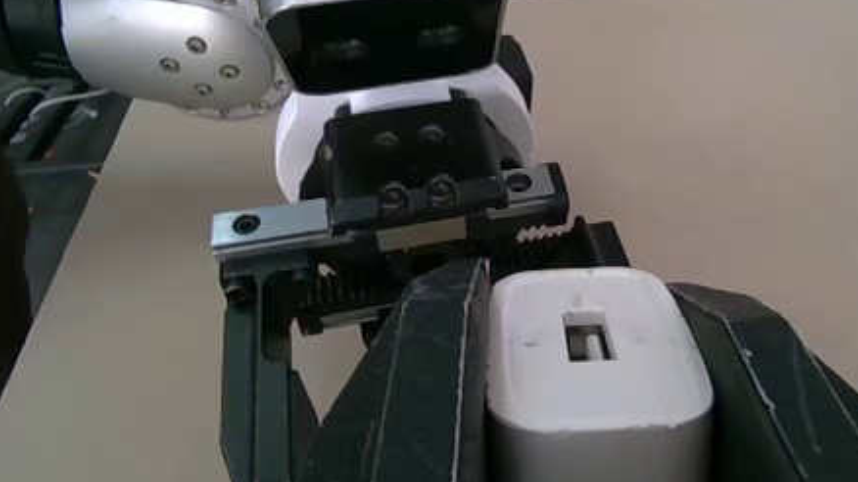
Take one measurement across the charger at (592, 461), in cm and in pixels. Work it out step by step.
Actual span ≈ 2.0 cm
Edges: (494, 461), (710, 461)
Span in pixels = 710 - 494 = 216 px
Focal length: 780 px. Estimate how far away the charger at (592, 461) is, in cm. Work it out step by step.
Distance from the camera = focal length · actual span / span in pixels = 780 · 2.0 / 216 = 7.2 cm
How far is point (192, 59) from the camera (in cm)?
22.9
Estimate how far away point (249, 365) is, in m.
0.150
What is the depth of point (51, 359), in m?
0.236
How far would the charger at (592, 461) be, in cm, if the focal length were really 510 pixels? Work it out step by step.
Distance from the camera = focal length · actual span / span in pixels = 510 · 2.0 / 216 = 4.7 cm
